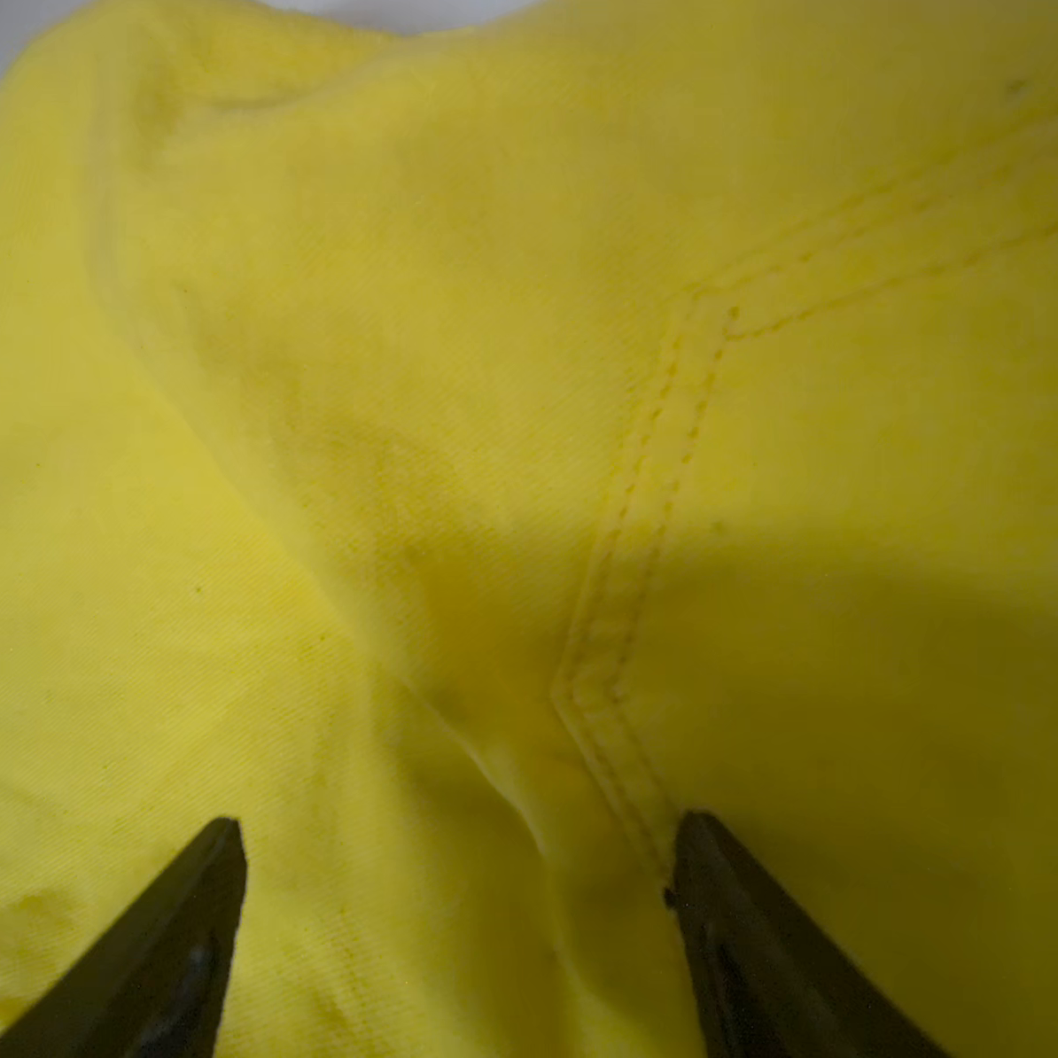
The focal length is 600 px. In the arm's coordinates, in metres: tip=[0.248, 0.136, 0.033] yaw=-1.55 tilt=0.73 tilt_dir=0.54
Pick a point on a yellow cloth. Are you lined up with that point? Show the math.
Yellow cloth: at (459, 450)
Spot straight below the gripper: (487, 814)
Gap right in the picture ≈ 0.002 m
Gap up in the picture ≈ 0.062 m
Picture right, in the arm's axes = (cos(yaw), sin(yaw)) = (cos(-1.55), sin(-1.55)) = (0.021, -1.000)
Picture up, in the arm's axes = (-sin(yaw), cos(yaw)) = (1.000, 0.021)
Move = gap right · picture right + gap up · picture up = 0.002 · (0.021, -1.000) + 0.062 · (1.000, 0.021) = (0.062, -0.001) m
New position = tip + move = (0.248, 0.136) + (0.062, -0.001) = (0.310, 0.135) m
Distance to move = √(0.062² + (-0.001)²) = 0.062 m
Lined up (within 0.02 m)? 0.062 ≥ 0.02, so no
